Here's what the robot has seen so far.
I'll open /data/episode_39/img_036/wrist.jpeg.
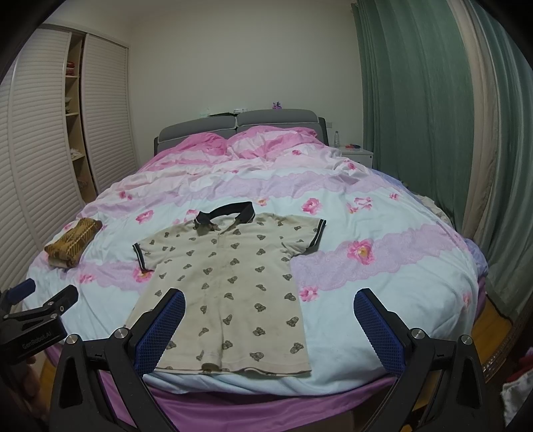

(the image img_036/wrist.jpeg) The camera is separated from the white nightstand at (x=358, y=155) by 7.2 feet.
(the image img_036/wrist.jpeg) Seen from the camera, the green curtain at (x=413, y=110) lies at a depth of 4.1 feet.
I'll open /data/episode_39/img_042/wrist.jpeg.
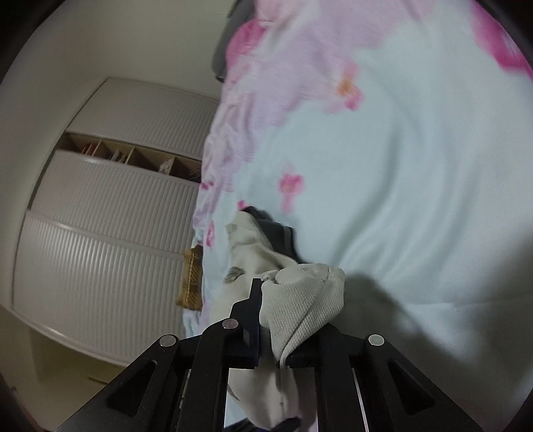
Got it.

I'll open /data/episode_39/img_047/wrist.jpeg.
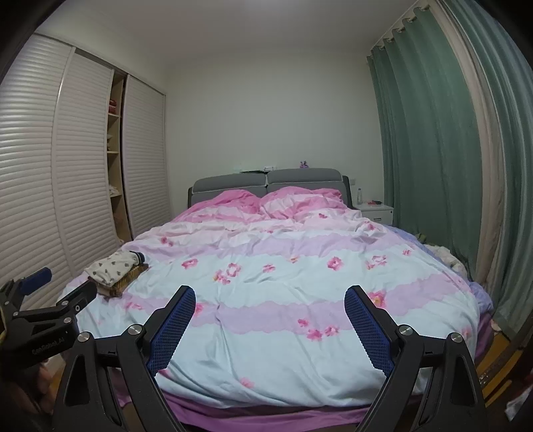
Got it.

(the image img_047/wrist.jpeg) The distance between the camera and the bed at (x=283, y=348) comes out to 1.3 feet.
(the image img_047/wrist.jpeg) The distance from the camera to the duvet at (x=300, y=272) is 2.3 feet.
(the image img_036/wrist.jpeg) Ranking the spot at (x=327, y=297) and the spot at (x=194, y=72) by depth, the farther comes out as the spot at (x=194, y=72).
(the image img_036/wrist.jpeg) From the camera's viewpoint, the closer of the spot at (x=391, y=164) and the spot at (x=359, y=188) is the spot at (x=359, y=188).
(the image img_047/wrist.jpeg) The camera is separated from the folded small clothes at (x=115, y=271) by 2.1 feet.
